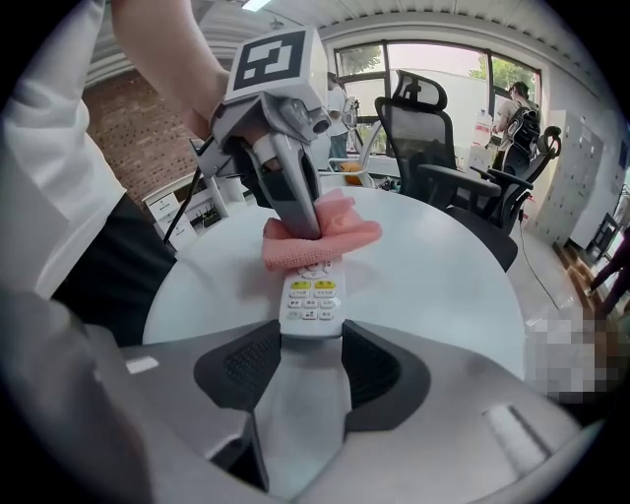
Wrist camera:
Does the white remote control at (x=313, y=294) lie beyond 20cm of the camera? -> no
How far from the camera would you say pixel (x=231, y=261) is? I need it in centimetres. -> roughly 19.5cm
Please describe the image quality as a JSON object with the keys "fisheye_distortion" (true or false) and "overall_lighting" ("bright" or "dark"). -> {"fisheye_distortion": true, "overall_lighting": "bright"}
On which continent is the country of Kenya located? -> Africa
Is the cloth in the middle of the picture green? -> No, it is pink.
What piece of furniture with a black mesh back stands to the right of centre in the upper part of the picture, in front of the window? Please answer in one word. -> Chair
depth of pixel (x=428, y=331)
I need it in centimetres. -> roughly 9.5cm
